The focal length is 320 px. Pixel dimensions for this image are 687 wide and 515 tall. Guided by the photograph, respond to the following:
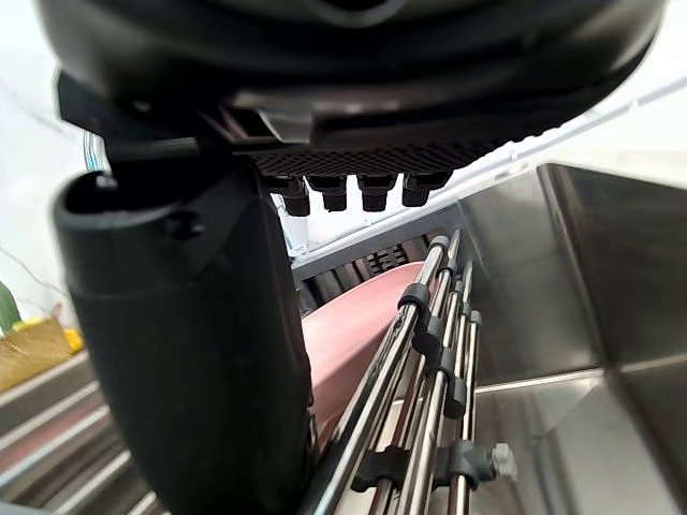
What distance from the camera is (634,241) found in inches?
7.80

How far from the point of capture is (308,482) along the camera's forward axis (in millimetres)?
72

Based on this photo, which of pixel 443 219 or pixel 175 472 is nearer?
pixel 175 472

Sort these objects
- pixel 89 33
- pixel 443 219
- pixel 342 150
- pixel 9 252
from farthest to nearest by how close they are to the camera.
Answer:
pixel 9 252 > pixel 443 219 > pixel 342 150 > pixel 89 33

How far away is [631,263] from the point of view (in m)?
0.208

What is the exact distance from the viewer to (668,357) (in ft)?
0.688

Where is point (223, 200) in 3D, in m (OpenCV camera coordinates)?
(-0.020, -0.010, 0.052)

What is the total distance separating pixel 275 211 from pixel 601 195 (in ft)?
0.771

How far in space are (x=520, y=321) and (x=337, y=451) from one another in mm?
270

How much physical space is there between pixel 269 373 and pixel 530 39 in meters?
0.066

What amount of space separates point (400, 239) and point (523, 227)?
0.105 m

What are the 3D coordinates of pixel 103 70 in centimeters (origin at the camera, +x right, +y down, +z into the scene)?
(-3.5, -2.8, 4.5)

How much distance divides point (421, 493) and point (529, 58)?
95 millimetres

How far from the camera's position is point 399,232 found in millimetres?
311

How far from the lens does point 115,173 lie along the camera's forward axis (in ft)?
0.164

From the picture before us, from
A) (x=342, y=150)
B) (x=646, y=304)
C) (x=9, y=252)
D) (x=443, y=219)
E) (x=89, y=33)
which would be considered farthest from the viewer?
(x=9, y=252)

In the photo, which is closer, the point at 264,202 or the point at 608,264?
the point at 264,202

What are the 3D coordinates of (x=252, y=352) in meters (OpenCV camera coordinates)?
(-0.016, 0.015, 0.055)

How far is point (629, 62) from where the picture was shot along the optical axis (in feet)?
0.174

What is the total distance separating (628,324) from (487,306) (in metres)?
0.101

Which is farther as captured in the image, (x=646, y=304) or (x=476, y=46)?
(x=646, y=304)

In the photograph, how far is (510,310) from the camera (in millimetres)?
298

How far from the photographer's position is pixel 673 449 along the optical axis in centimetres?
19.5
